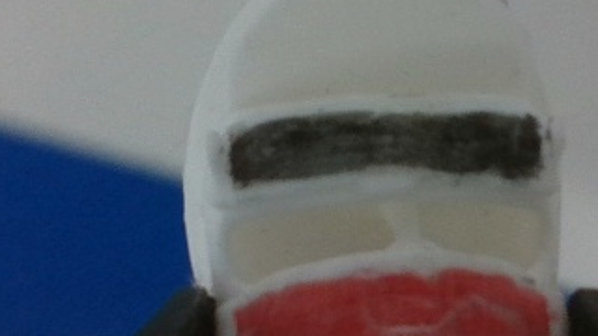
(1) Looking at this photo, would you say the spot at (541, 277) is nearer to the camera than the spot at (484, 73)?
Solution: Nope.
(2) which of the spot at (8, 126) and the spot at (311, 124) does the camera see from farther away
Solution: The spot at (8, 126).
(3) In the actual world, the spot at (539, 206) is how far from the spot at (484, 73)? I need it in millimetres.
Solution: 125 mm.
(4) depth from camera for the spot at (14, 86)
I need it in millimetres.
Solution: 238 mm.
